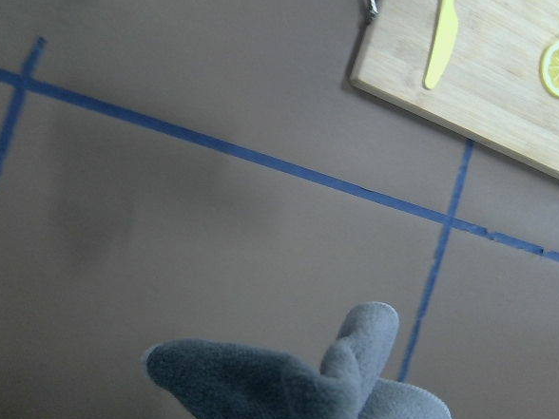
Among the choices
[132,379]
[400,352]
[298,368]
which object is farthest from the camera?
[400,352]

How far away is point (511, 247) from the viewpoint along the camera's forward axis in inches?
18.39

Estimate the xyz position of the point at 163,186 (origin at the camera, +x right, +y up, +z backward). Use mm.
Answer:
(-96, 19, -370)

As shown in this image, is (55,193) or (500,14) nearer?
(55,193)

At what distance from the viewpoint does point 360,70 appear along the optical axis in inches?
15.64

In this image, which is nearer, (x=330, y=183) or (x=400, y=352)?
(x=330, y=183)

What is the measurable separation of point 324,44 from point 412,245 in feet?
0.685

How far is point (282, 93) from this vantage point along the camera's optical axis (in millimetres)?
393

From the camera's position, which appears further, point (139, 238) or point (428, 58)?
point (428, 58)

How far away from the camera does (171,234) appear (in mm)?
373

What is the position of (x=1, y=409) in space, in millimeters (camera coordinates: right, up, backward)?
(-218, -158, -345)

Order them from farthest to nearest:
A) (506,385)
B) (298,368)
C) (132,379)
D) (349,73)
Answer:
(506,385) → (349,73) → (132,379) → (298,368)

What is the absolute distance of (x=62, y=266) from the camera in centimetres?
35.2

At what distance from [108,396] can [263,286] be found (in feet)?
0.514

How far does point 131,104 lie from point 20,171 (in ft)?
0.324

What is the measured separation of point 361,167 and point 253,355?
0.890ft

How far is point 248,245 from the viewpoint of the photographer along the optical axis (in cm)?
39.1

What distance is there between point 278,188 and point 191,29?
15.2 cm

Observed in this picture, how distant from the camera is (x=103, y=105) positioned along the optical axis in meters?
0.355

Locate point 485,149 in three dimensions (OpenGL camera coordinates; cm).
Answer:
(21.1, 6.1, -45.3)

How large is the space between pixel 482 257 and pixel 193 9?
36.7cm

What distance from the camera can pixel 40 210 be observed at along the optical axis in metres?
0.346

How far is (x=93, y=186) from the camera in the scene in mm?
355
